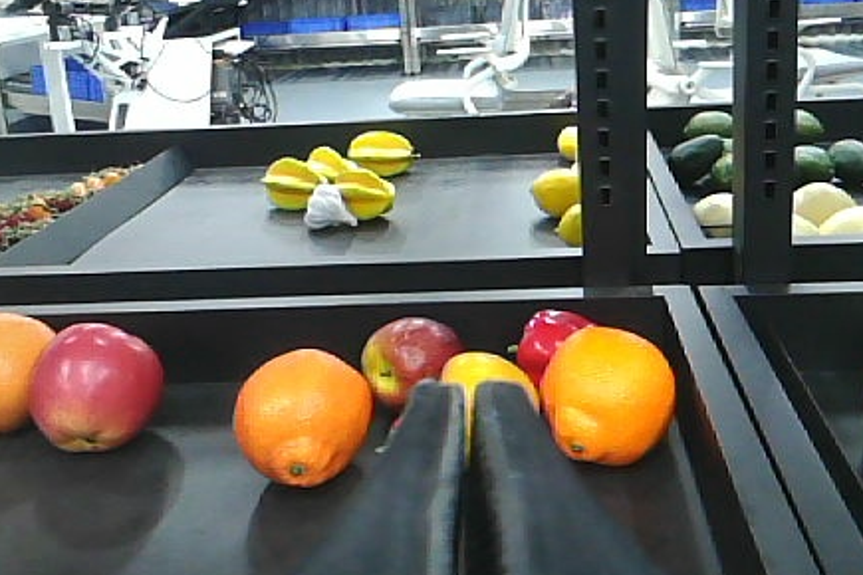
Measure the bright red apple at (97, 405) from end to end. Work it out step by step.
Real size ≈ 9.3 cm
Edge pixels: (97, 324), (97, 451)
Size in pixels = 451 − 324 = 127 px
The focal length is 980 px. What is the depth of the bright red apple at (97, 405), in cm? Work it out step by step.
Distance from the camera = focal length × real size ÷ size in pixels = 980 × 9.3 ÷ 127 = 71.8 cm
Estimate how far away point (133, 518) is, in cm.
66.1
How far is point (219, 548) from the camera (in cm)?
62.1
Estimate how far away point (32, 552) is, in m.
0.629
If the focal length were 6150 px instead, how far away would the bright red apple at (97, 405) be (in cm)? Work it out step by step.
Distance from the camera = focal length × real size ÷ size in pixels = 6150 × 9.3 ÷ 127 = 450.4 cm
